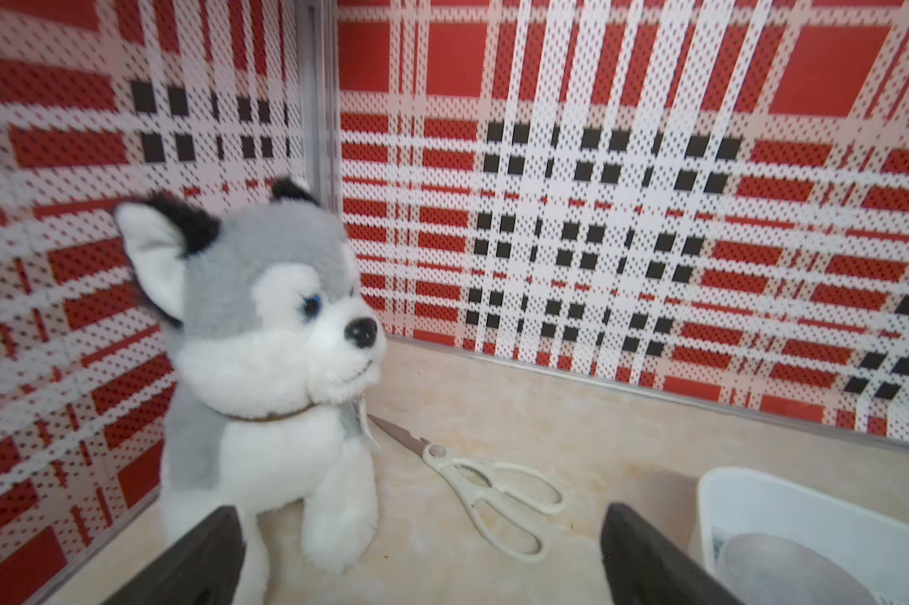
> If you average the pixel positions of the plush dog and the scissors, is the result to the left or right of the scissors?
left
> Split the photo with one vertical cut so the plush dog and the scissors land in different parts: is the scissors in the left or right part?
right
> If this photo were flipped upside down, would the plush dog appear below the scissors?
yes
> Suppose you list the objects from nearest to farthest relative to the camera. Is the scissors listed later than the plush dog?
yes
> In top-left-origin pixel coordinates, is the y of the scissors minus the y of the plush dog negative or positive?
positive
